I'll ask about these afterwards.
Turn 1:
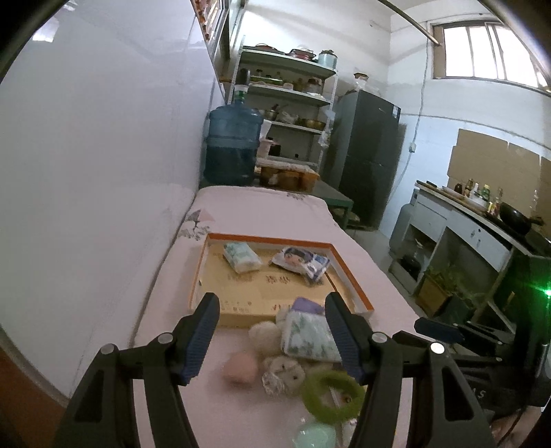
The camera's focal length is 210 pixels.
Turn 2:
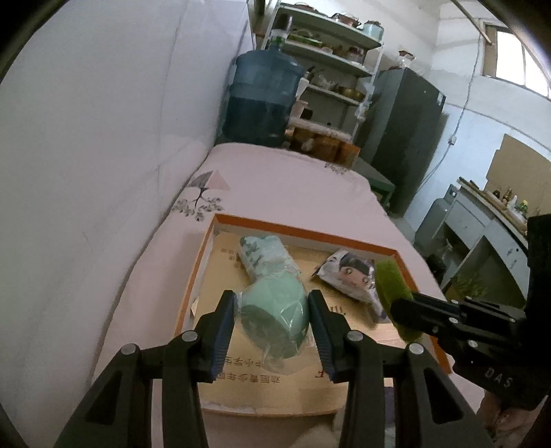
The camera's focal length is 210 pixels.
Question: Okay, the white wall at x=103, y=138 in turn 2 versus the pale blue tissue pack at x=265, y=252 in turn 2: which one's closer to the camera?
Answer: white wall

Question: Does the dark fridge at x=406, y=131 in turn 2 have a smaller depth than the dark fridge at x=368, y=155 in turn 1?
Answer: yes

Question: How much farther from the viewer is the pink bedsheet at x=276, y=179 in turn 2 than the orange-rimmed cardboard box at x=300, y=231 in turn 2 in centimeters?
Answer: 20.9

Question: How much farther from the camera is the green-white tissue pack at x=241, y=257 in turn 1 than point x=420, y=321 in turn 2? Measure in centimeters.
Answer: 28.9

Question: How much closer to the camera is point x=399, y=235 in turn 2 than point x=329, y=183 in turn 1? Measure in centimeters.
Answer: 170.3

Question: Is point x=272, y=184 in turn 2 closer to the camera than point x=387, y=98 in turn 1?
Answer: yes

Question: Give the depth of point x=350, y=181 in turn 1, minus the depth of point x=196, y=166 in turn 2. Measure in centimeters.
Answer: 149.7

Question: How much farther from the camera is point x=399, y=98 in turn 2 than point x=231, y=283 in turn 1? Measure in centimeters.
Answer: 88.1

